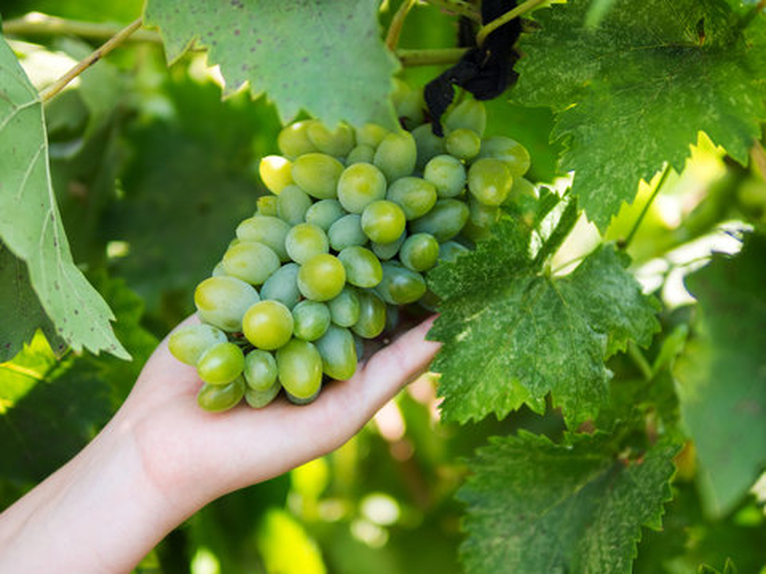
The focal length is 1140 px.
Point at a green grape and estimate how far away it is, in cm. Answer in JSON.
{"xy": [224, 302], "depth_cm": 44.9}
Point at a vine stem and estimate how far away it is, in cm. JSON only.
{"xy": [90, 61], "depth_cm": 47.2}
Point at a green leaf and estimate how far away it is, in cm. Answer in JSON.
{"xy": [532, 329], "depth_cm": 46.6}
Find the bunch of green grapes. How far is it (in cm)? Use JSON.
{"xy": [342, 247], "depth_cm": 46.4}
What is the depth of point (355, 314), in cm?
45.7
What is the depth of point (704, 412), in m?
0.380
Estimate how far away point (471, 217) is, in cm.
48.3
